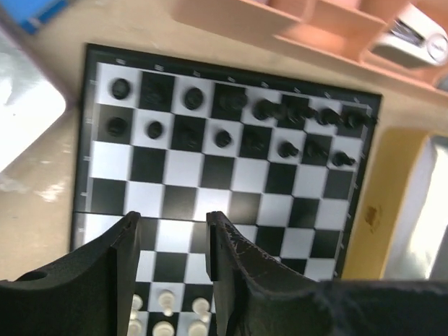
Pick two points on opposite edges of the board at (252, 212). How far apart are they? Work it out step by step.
Real size ≈ 27.5 cm
Endpoints: (75, 181), (351, 230)
Size in the image = √((351 − 75)² + (230 − 181)²) = 280 px
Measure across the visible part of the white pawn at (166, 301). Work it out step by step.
Real size ≈ 2.6 cm
Endpoints: (166, 290), (166, 316)
Size in the image = 316 − 290 = 26 px
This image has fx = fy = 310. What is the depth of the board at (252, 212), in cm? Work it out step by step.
Distance from the camera = focal length × real size ÷ size in the image = 310 × 27.5 ÷ 280 = 30.4 cm
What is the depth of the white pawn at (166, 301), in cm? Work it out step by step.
Distance from the camera = focal length × real size ÷ size in the image = 310 × 2.6 ÷ 26 = 31.0 cm
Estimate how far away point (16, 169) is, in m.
0.27
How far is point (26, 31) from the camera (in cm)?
25.0
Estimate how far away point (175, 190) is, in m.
0.28
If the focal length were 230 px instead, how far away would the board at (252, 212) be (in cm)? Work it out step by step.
Distance from the camera = focal length × real size ÷ size in the image = 230 × 27.5 ÷ 280 = 22.6 cm
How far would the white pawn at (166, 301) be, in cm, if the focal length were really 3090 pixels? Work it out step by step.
Distance from the camera = focal length × real size ÷ size in the image = 3090 × 2.6 ÷ 26 = 309.0 cm
